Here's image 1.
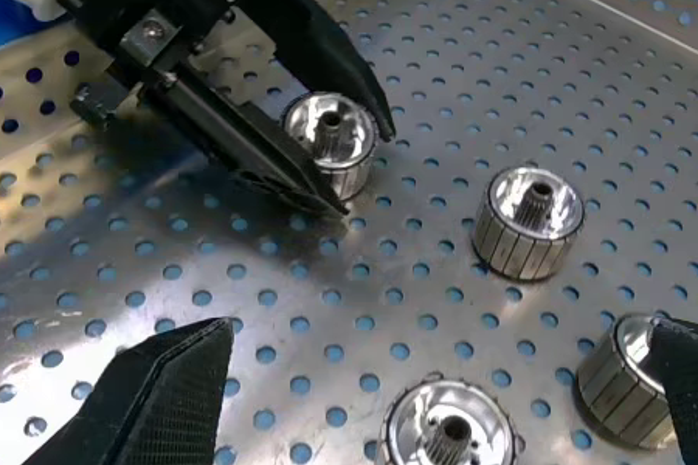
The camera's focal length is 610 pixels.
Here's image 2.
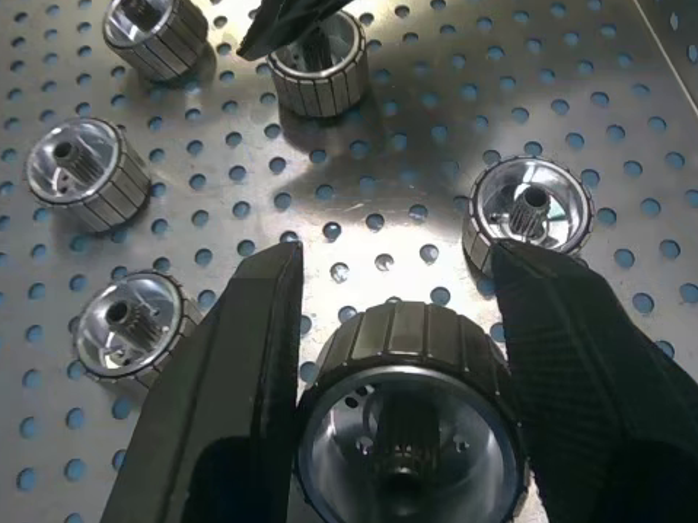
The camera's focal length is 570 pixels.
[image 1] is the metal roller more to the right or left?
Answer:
right
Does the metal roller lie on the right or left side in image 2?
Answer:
left
